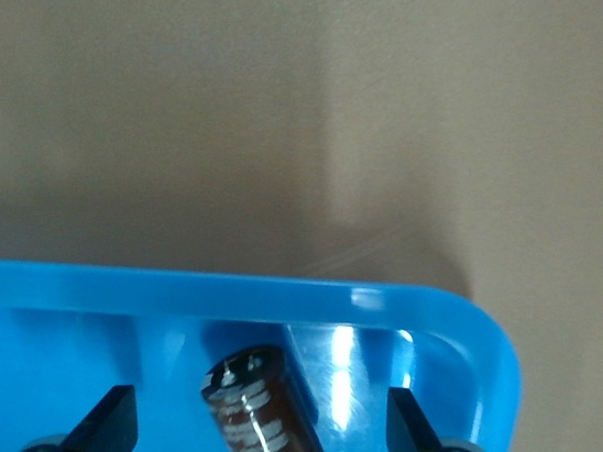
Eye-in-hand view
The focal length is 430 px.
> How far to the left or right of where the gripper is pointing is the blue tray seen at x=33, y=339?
From here, 3.2 in to the left.
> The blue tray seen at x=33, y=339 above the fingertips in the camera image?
Yes.
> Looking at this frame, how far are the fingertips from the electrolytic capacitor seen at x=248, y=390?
The fingertips are 1.5 in from the electrolytic capacitor seen at x=248, y=390.
